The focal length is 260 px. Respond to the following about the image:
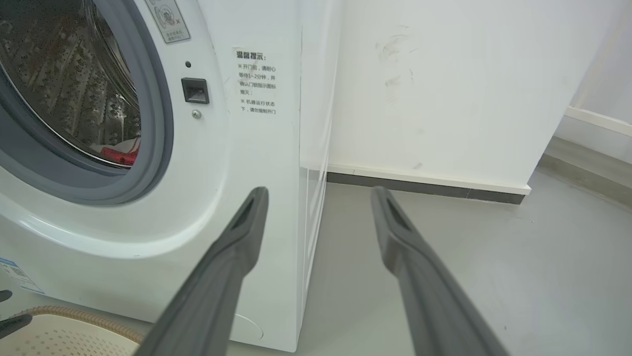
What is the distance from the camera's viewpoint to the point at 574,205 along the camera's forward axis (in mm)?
930

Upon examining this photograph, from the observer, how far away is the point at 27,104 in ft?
1.262

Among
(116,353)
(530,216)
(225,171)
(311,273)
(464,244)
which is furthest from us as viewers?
(530,216)

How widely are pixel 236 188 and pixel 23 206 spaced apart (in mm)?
386

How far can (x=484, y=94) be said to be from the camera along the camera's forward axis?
29.37 inches

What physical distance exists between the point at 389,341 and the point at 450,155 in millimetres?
601

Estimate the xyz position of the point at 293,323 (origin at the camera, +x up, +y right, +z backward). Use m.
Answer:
(-0.234, -0.037, -0.416)

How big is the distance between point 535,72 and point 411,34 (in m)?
0.359

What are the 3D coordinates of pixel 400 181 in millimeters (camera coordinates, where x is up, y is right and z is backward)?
(-12, 300, -935)

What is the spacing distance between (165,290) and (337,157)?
2.159ft

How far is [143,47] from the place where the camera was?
22.3 centimetres

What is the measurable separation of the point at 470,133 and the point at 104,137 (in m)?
0.980

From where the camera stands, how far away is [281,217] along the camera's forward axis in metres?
0.285

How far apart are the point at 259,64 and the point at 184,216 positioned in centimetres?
22.9

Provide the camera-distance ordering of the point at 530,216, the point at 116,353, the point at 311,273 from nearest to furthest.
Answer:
the point at 116,353
the point at 311,273
the point at 530,216

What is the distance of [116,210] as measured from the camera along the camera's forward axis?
1.154ft

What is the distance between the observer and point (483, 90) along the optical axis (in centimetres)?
74.1

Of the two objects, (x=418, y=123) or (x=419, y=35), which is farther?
(x=418, y=123)

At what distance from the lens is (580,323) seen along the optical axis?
56.0cm

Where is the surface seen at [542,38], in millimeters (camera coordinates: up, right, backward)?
(361, 586, -655)

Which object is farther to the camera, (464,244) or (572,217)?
(572,217)

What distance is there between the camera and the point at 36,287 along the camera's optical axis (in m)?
0.501

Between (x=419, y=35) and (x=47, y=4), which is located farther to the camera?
(x=419, y=35)
